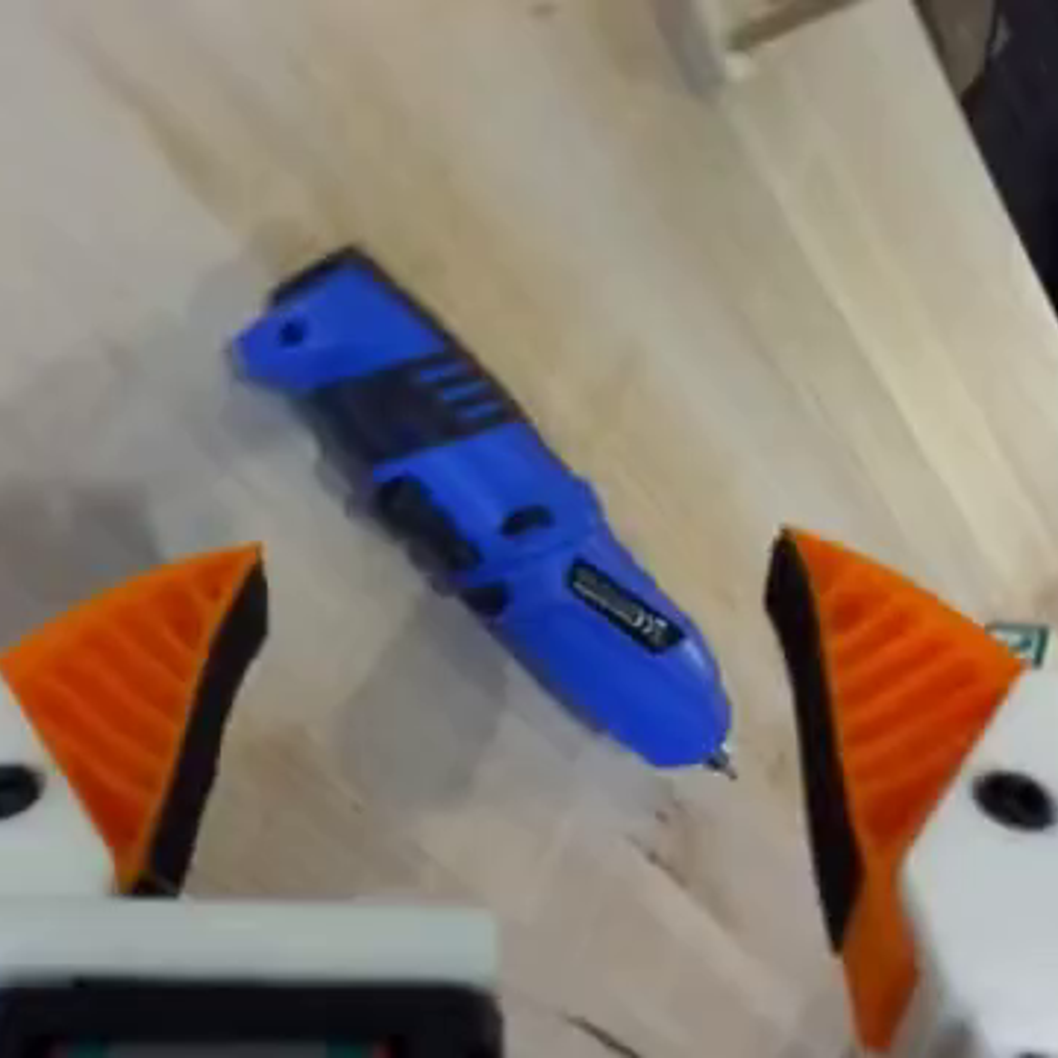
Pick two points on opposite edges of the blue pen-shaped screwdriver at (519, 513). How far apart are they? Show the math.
Physical span ≈ 4.8 cm
Edges: (443, 586), (566, 469)
Span in the image = √((566 - 443)² + (586 - 469)²) = 170 px
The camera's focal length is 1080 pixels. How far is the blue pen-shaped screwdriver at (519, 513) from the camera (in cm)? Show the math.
Distance = focal length × physical span / span in the image = 1080 × 4.8 / 170 = 30.5 cm
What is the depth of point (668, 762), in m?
0.343
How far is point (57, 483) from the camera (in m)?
0.261
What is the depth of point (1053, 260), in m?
2.313
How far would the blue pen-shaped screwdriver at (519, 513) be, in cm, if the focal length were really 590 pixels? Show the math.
Distance = focal length × physical span / span in the image = 590 × 4.8 / 170 = 16.7 cm
